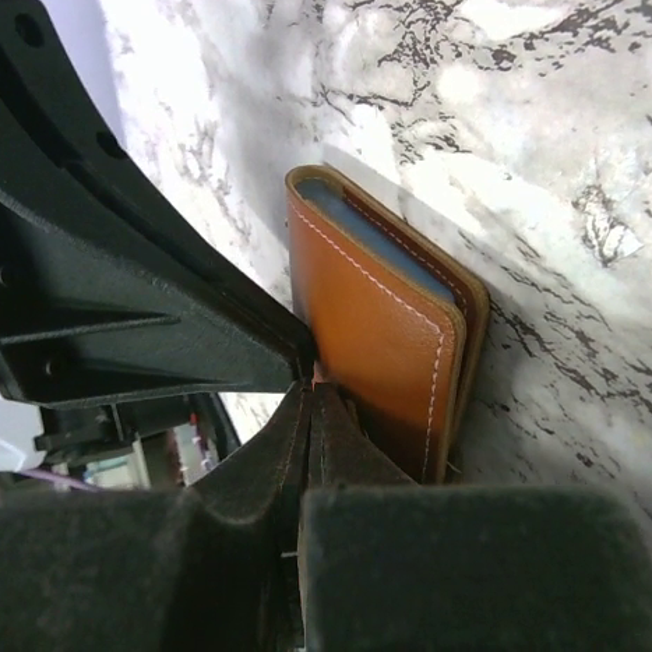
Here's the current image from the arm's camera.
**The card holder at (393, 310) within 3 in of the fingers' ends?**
Yes.

